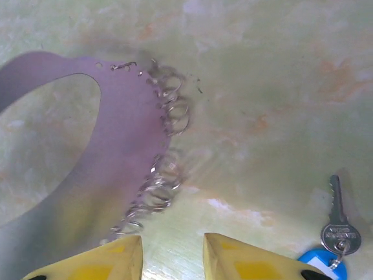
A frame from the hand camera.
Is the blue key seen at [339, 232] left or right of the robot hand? Right for the blue key seen at [339, 232].
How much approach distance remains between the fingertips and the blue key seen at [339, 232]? Roughly 3 cm.
